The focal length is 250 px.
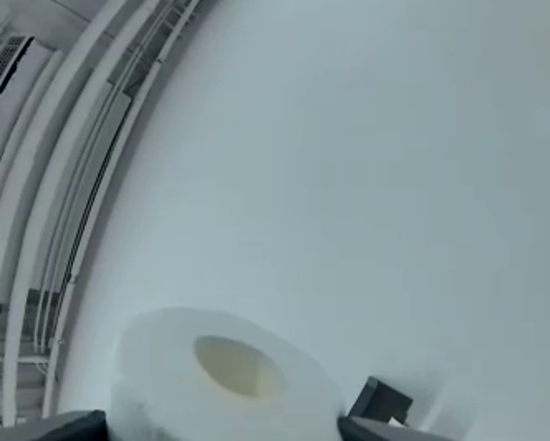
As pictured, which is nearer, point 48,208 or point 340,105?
point 340,105

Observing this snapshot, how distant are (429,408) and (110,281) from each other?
4.172 feet

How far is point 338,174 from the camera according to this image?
0.661 m

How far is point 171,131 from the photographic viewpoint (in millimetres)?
1171

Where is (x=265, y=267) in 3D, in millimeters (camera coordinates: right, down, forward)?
(-22, 121, 646)

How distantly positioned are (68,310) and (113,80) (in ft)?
4.681

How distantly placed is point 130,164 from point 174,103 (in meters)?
0.414

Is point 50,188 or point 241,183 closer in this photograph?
point 241,183

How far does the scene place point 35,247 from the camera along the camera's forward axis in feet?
3.014

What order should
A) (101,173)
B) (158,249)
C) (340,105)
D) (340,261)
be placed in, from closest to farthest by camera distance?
1. (340,261)
2. (340,105)
3. (158,249)
4. (101,173)

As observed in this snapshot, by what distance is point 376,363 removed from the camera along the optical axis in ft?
1.447

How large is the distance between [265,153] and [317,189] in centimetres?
23.0

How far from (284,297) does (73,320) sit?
1.366 meters

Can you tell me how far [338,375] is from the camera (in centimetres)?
46.0

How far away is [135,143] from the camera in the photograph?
1356 mm

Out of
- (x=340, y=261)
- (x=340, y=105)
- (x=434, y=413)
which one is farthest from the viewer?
(x=340, y=105)

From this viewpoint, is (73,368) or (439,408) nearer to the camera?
(439,408)

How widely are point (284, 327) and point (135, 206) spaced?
0.944 m

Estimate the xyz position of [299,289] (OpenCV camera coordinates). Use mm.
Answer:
(60, 159, 581)

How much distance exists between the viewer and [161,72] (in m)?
1.432

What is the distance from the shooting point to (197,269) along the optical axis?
75.3cm

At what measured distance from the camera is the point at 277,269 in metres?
0.627

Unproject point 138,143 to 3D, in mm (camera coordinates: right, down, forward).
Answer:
(-754, -481, 1335)
